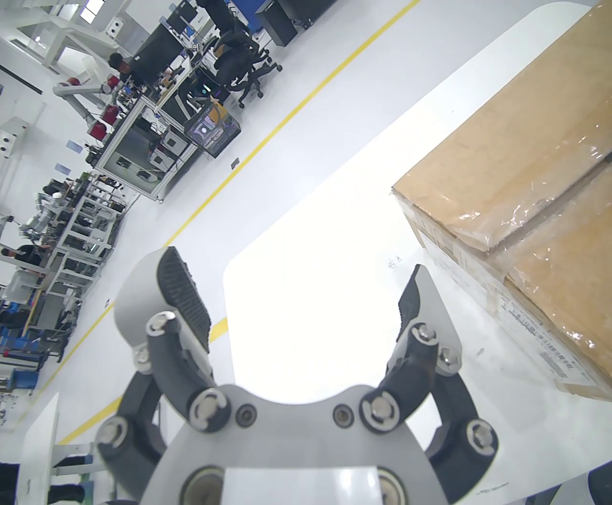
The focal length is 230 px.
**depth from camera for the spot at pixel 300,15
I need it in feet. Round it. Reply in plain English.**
As far as I can tell, the spot at pixel 300,15 is 9ft from the camera.

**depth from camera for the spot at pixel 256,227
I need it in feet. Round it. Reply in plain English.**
As far as I can tell, the spot at pixel 256,227 is 6ft from the camera.

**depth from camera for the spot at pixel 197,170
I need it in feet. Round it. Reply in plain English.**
As far as I can tell, the spot at pixel 197,170 is 10ft from the camera.

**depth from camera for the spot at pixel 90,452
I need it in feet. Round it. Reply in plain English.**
As far as I can tell, the spot at pixel 90,452 is 4ft from the camera.

